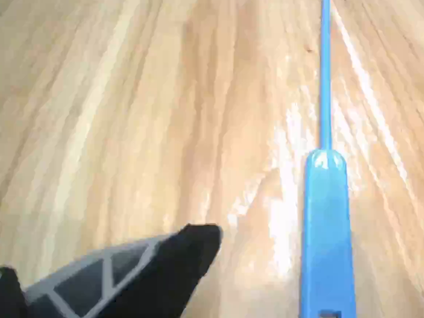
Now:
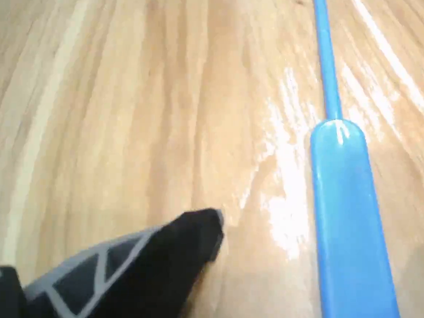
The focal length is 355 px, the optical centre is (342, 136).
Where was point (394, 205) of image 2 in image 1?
[361, 217]
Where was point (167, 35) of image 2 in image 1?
[200, 59]
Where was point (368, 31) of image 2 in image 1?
[359, 83]
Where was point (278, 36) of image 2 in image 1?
[289, 76]
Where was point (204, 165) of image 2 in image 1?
[224, 167]
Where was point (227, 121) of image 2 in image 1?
[244, 136]
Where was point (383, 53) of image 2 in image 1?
[369, 103]
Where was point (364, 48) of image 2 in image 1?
[354, 97]
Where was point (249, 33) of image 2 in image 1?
[266, 69]
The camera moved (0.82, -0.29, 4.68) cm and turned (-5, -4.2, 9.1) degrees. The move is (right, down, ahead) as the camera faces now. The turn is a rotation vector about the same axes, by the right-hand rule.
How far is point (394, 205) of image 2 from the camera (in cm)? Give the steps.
Match in image 1: (361, 217)
Lens distortion: small
Corrected for the turn = (361, 217) rotated by (5, 4.2, -9.1) degrees = (397, 180)
Shift in y = 180 - 205 = -25 px
Pixels from centre = 180 - 136 = 44 px
Depth = (focal length × move down - pixels from centre × move ahead) / shift = (355 × (-0.29) - 44 × 4.68) / (-25) = (-102.95 - 205.92) / (-25) = -308.87 / (-25) = 12.4 cm
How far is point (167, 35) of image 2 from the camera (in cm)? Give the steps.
Match in image 1: (200, 59)
Lens distortion: too large to triangulate
Depth by eye ≈ 17.8 cm
